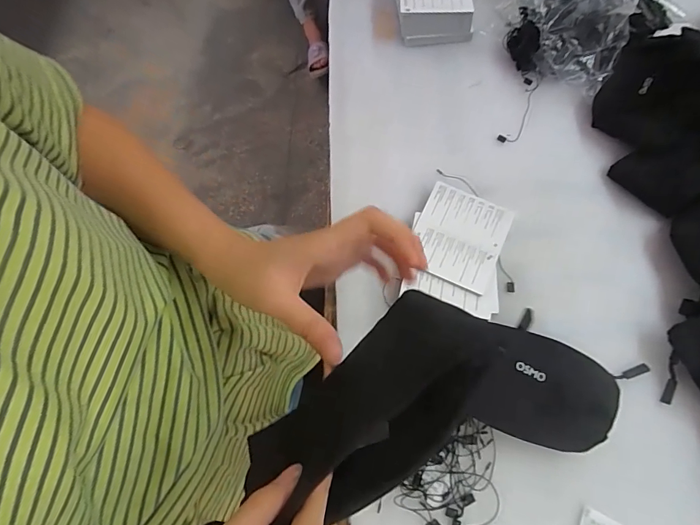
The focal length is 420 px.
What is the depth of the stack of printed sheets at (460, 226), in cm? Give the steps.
Opposite edges: (415, 220), (500, 254)
Actual size: about 9.5 cm
Size in the image = sqrt((500 - 415)^2 + (254 - 220)^2) = 92 px
Distance from the camera = focal length * actual size / size in the image = 420 * 9.5 / 92 = 43.4 cm
